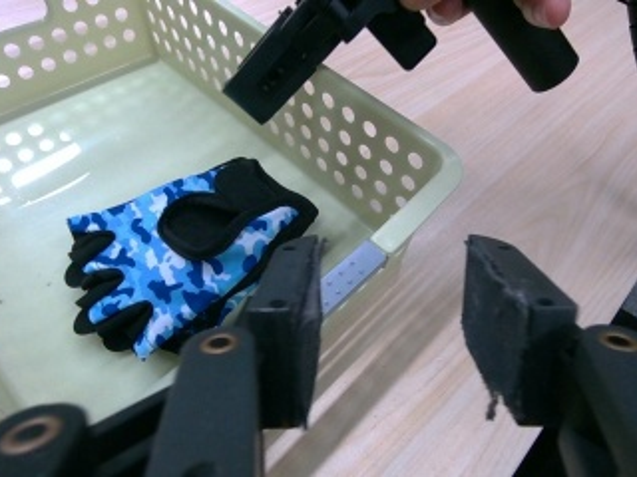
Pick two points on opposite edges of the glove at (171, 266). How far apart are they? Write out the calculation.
Physical span: about 12.4 cm
Endpoints: (80, 299), (314, 216)
Span in pixels = sqrt((314 - 80)^2 + (299 - 216)^2) = 248 px
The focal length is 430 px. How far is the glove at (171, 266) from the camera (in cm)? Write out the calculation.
Depth = focal length * physical span / span in pixels = 430 * 12.4 / 248 = 21.5 cm
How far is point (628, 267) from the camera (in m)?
0.278
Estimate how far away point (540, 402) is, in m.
0.074
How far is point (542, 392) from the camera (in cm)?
7.4
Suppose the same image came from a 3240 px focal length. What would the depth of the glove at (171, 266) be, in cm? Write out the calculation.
Depth = focal length * physical span / span in pixels = 3240 * 12.4 / 248 = 162.0 cm
